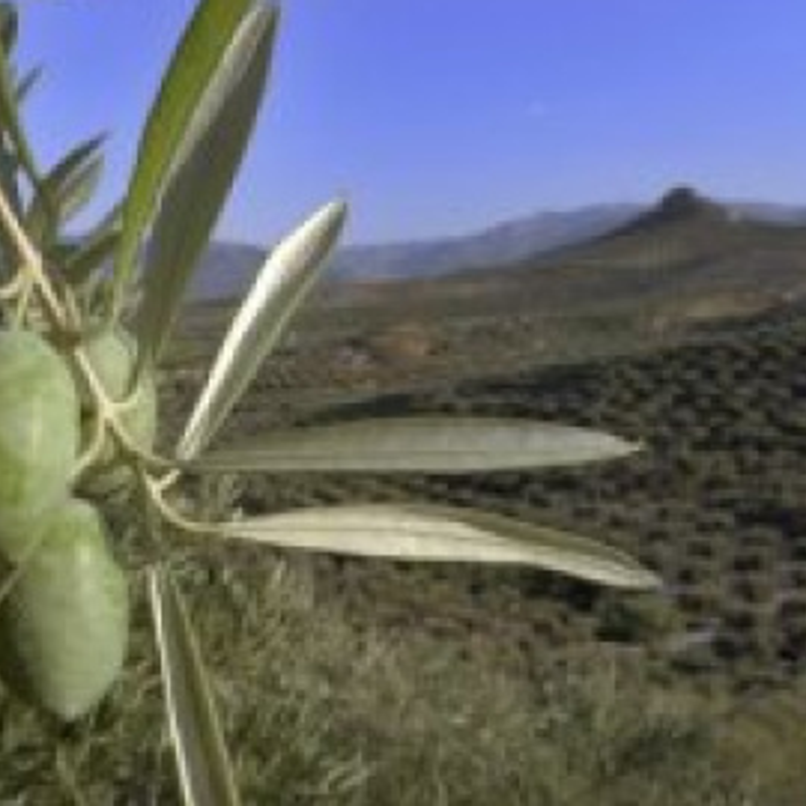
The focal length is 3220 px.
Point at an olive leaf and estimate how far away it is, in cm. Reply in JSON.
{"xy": [419, 449], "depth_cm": 35.7}
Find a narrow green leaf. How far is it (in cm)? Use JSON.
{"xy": [443, 538], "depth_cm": 36.2}
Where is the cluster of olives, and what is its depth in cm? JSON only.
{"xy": [37, 503], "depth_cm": 31.9}
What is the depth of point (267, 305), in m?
0.39
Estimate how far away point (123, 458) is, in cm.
33.9
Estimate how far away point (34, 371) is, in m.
0.32
